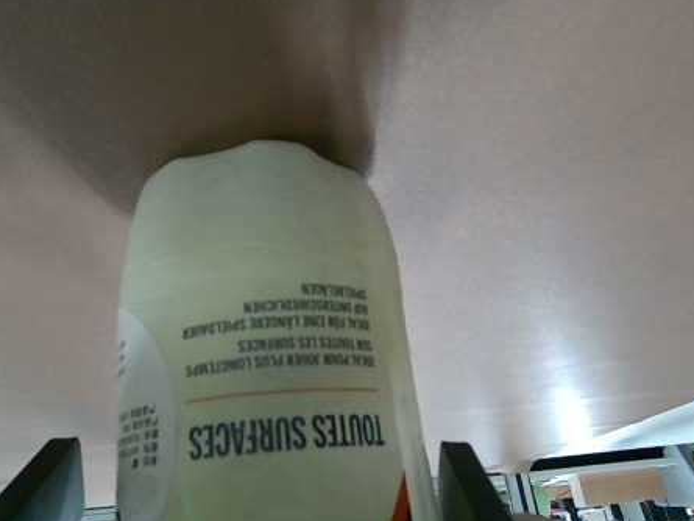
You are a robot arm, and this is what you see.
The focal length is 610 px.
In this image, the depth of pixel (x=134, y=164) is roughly 15.4 cm.
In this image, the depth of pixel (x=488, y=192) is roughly 19.2 cm.
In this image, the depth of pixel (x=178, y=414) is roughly 11.9 cm.
